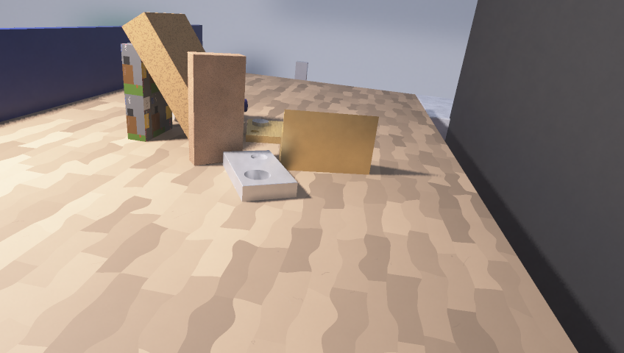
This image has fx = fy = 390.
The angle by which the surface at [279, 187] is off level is 89 degrees.
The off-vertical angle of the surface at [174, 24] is 33 degrees.
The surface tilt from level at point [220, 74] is 90 degrees.
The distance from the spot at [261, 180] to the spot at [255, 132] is 27.7 centimeters.
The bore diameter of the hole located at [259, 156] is 2.7 centimeters.
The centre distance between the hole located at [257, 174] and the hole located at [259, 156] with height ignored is 7.7 centimeters.
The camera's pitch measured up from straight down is 68 degrees.
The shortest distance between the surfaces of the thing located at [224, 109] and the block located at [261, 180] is 0.9 centimeters.
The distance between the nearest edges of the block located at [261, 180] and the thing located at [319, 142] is 0.9 centimeters.
